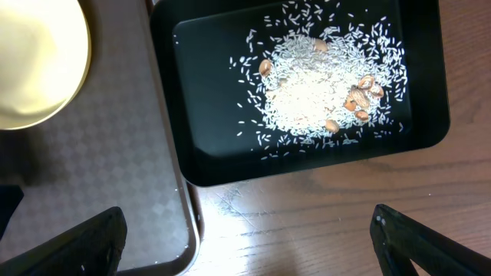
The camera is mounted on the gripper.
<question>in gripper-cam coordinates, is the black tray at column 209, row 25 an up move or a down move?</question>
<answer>up</answer>
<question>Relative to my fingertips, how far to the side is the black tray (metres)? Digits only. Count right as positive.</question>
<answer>-0.039</answer>
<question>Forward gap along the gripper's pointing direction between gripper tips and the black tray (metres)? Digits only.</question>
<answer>0.224</answer>
